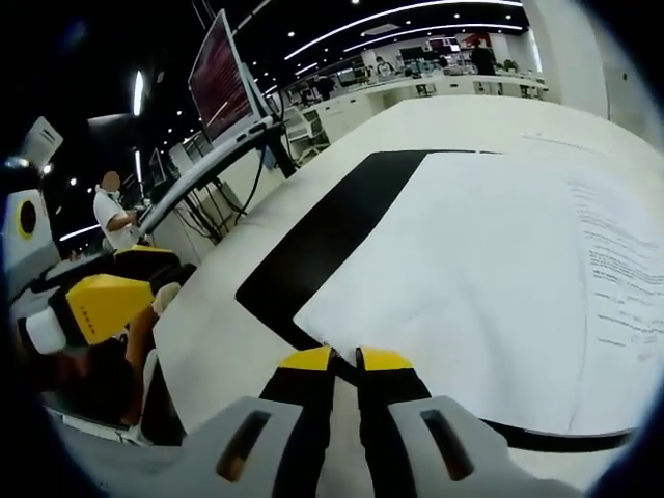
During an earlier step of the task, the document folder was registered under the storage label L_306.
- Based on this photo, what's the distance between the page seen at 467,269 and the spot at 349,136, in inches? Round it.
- Straight line: 20 in.
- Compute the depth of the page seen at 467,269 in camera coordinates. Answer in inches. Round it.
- About 5 in from the camera.
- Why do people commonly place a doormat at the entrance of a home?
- A doormat allows people to wipe dirt and moisture from their shoes before entering.
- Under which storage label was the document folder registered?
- The document folder was registered under the storage label L_306.
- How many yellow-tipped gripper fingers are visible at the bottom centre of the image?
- Two fingers.
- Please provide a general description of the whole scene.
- A wrist-mounted camera with a fisheye view looks over a pale table on which white paper lies over a black, flat item. A gripper is visible in the foreground, and another piece of robotic equipment appears at the left. The background shows a bright, open workspace with desks, a screen and several people.
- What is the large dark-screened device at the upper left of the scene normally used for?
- It is normally used for displaying visual information, such as text or images.
